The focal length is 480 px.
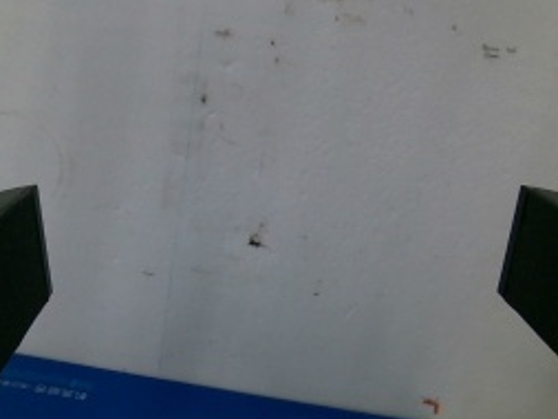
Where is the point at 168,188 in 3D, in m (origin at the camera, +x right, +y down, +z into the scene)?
(-0.056, -0.011, 0.236)

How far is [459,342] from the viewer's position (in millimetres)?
269

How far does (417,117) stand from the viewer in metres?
0.238

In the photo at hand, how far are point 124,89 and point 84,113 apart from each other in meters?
0.023

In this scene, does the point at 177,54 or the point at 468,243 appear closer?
the point at 177,54

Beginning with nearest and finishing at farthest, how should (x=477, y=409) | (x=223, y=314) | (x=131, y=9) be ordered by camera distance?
(x=131, y=9) → (x=223, y=314) → (x=477, y=409)

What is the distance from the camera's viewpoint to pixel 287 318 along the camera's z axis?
0.847ft

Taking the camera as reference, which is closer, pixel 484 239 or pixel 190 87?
pixel 190 87

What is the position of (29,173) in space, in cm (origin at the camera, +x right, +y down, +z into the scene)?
(-12.5, -1.8, 22.9)

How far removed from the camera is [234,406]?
0.831 ft

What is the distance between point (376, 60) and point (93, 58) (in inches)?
5.29

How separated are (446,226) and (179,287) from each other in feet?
0.461

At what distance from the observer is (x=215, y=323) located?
0.839 feet

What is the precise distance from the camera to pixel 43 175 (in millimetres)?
229

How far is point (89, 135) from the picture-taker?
0.227 metres

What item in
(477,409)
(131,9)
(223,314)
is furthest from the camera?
(477,409)

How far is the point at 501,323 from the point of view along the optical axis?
26.8 centimetres

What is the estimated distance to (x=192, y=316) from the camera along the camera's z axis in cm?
25.4

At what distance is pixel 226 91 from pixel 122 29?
0.057 m

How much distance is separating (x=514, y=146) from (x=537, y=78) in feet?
0.110

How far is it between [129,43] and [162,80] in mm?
23

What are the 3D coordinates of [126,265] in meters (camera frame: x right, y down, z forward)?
(-0.080, 0.029, 0.244)

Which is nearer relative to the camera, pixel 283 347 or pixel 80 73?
pixel 80 73
